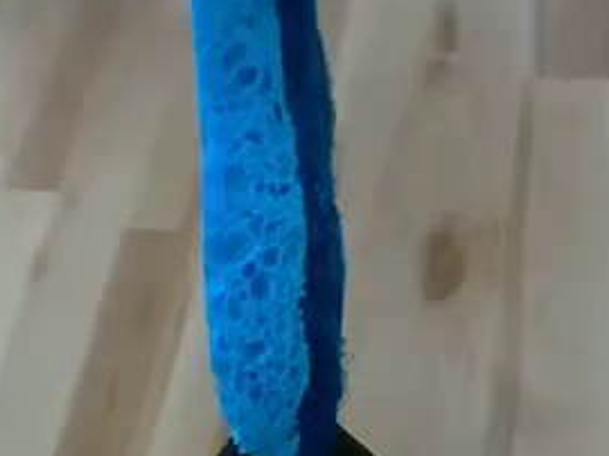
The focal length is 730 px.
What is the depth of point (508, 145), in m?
0.326
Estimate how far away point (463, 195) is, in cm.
32.2
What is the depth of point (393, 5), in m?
0.373
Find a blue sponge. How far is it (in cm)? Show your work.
Position in the image: (265, 104)
Endpoints: (205, 201), (333, 193)
Size in the image = sqrt((333 - 205)^2 + (201 - 193)^2) = 128 px
True size ≈ 1.6 cm
Depth = focal length * true size / size in the image = 730 * 1.6 / 128 = 9.1 cm
